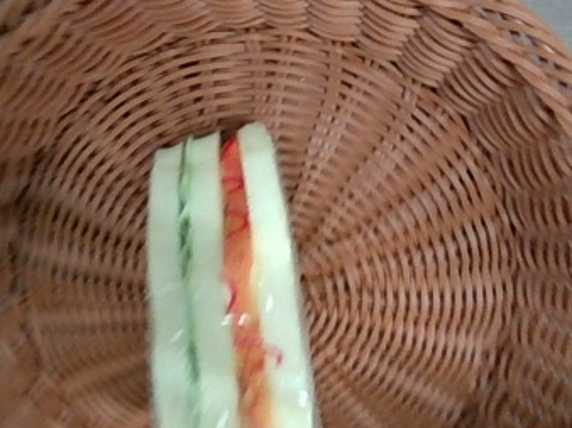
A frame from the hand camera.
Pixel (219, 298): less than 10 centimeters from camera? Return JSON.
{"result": false}
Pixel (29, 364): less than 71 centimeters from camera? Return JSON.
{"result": true}
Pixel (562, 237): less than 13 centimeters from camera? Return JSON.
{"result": false}
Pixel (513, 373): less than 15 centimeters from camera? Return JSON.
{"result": false}
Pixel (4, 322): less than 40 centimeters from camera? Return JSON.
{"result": true}
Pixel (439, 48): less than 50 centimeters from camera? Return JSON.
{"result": true}
